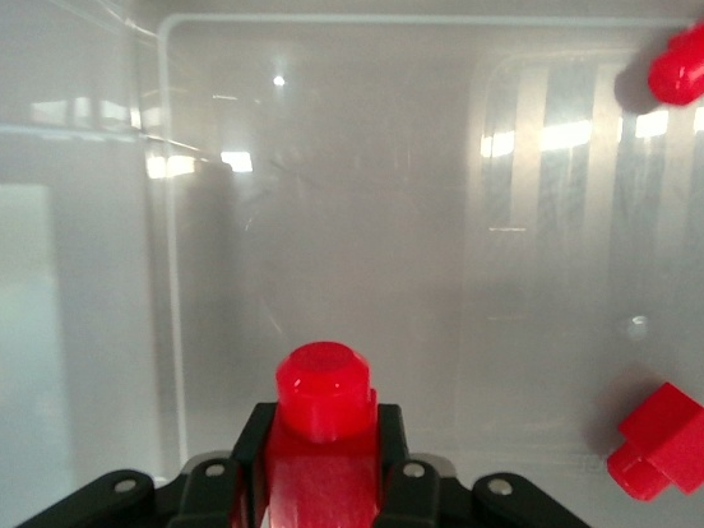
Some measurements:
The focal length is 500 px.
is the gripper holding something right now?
yes, it is

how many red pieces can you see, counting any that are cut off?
there are three red pieces.

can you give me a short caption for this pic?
black gripper grasping a piece above a shiny plastic surface

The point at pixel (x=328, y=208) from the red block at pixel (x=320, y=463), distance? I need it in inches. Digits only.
5.8

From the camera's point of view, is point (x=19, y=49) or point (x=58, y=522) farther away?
point (x=19, y=49)

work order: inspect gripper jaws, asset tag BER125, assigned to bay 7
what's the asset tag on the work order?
BER125

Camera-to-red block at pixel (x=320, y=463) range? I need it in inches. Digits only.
5.0

